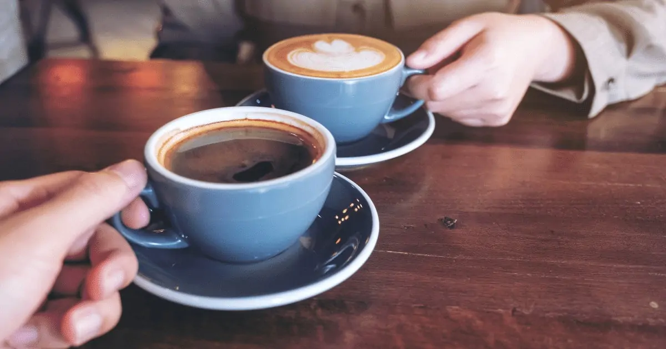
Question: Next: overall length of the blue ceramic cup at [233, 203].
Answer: about 0.115 m

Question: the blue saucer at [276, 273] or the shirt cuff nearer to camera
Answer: the blue saucer

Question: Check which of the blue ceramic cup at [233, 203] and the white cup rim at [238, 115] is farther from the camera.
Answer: the white cup rim

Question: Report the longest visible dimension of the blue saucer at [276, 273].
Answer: about 0.131 m

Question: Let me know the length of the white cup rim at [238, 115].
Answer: about 0.110 m

